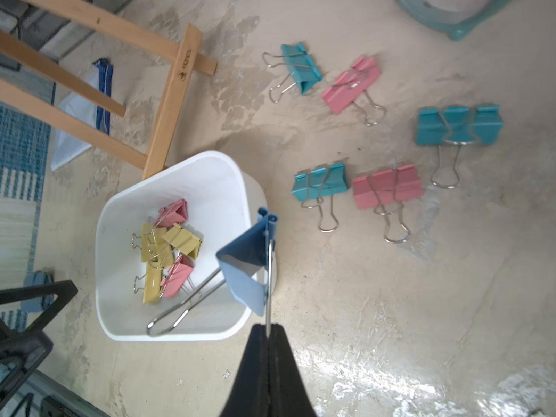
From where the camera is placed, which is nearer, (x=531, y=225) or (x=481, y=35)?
(x=531, y=225)

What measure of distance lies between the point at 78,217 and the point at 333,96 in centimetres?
53.9

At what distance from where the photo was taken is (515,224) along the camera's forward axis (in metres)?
0.178

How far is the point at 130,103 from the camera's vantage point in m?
0.422

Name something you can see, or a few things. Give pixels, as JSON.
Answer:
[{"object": "blue binder clip", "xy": [244, 267]}]

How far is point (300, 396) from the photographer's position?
2.43 inches

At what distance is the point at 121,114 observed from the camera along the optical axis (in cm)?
42.4

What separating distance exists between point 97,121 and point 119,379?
427 millimetres

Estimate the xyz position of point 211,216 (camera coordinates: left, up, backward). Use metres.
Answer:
(0.088, -0.010, -0.304)

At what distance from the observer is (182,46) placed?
27.5 centimetres

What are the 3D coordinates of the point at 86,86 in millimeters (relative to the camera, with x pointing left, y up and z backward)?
(290, 172, -339)

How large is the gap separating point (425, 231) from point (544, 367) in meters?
0.103

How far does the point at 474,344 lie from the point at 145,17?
2.101 ft

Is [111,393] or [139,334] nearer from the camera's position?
[139,334]

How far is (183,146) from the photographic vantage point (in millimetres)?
344

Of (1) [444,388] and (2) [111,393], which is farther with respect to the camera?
(2) [111,393]

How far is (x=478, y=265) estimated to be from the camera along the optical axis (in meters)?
0.184

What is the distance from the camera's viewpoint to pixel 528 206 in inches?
6.92
